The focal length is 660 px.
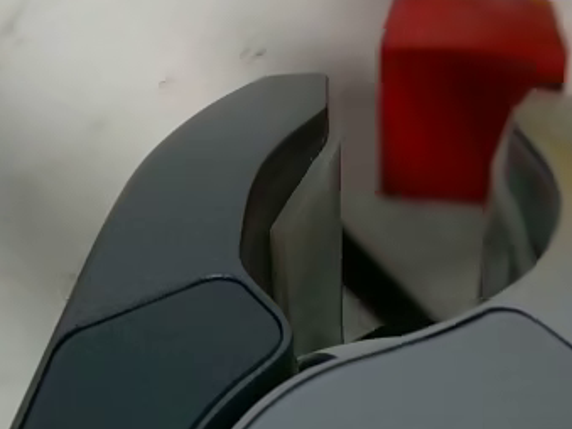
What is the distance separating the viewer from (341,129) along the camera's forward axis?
19.3 centimetres

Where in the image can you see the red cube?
(466, 105)

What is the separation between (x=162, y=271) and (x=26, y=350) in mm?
239

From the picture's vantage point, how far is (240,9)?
0.583 ft

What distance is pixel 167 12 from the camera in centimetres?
18.3

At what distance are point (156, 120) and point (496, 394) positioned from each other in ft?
0.542

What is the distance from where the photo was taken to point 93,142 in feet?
0.712

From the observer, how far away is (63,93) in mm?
208

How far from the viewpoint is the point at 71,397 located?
0.222 ft

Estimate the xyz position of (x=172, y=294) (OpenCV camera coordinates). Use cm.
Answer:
(-1.3, 0.9, 7.6)

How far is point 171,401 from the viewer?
6.6 cm

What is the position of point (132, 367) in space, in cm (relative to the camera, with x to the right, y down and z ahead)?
(-1.6, 1.6, 6.9)

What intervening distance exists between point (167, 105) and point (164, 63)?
0.014 meters

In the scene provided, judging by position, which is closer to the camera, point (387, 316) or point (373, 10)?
point (373, 10)

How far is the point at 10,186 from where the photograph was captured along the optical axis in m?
0.237

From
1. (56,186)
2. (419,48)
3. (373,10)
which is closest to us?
(419,48)
